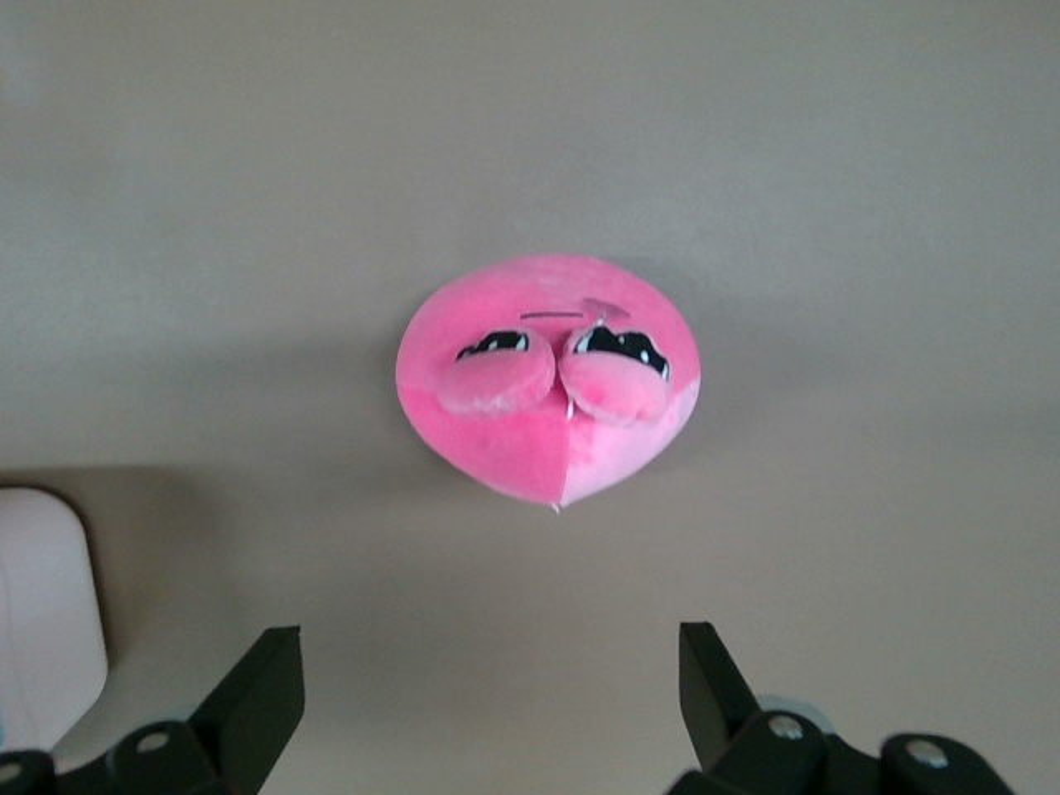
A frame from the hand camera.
1. Tell me if the toy would slide into a 10 inches opening without touching the sides.
Yep
2. The toy and the box: which is further from the camera?
The box
